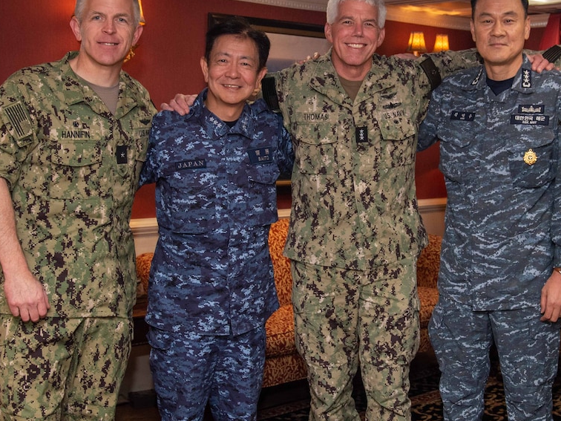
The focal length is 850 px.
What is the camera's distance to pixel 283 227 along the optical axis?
5.60 m

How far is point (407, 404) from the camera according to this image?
292 cm

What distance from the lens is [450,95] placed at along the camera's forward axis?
2.97 meters

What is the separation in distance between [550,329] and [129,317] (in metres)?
1.41

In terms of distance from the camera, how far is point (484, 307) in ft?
9.21

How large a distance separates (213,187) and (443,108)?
848 millimetres

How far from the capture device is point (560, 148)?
2739 millimetres

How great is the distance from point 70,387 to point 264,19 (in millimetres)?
3728

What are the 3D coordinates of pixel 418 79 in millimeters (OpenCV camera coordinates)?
(492, -466, 2993)

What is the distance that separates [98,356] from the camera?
2.78m

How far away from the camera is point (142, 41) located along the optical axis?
5.40 meters

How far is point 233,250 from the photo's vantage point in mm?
2892

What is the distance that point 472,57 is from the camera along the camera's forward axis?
118 inches

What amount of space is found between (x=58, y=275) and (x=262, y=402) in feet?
7.94

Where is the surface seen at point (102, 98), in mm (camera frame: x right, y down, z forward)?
(-566, -358, 2799)

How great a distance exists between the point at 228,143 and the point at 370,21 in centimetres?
63

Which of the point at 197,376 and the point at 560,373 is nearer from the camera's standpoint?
the point at 197,376

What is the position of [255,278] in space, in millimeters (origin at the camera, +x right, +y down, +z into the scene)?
(-83, 232, 2934)

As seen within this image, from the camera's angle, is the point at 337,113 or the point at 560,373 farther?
the point at 560,373

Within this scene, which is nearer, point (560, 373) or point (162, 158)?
point (162, 158)

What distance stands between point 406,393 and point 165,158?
45.5 inches
